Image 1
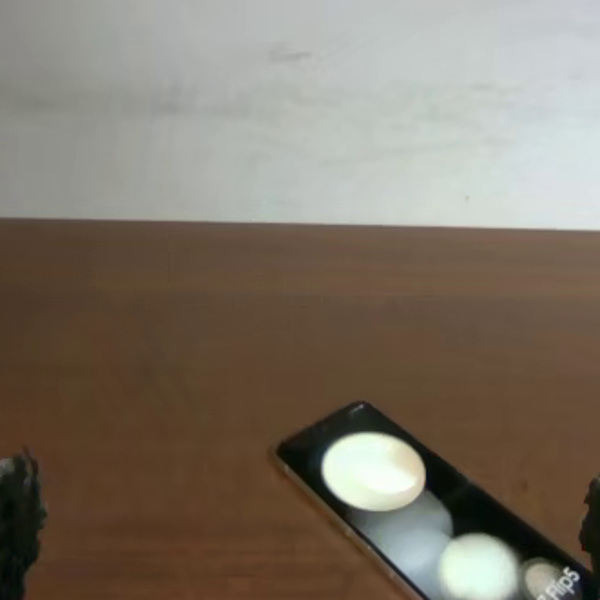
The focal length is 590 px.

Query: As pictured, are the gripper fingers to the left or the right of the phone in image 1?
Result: left
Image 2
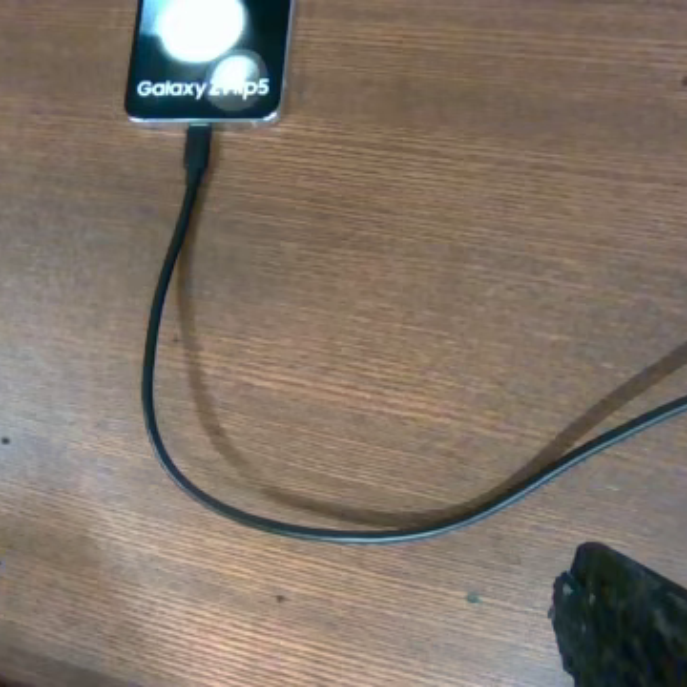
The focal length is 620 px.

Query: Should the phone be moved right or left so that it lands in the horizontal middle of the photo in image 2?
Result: right
